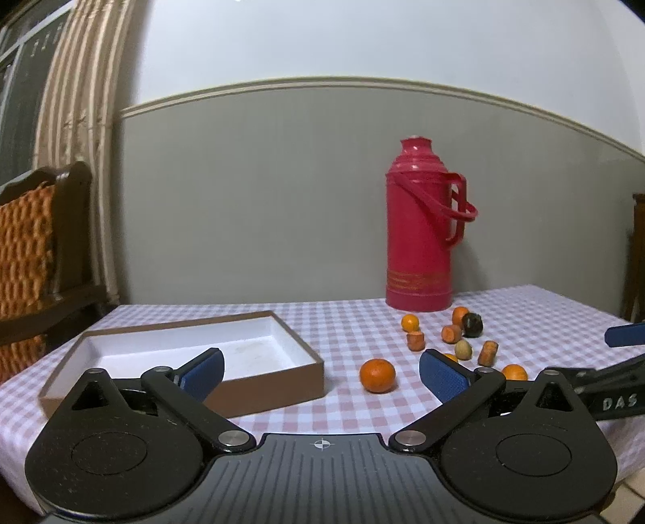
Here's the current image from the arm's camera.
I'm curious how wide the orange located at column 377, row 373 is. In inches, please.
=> 1.6 inches
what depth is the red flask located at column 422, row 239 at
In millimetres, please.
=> 574 millimetres
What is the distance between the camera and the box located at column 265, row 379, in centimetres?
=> 28.7 centimetres
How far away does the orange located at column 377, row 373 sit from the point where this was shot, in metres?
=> 0.318 metres
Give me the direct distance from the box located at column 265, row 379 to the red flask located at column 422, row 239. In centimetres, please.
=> 42.5 centimetres
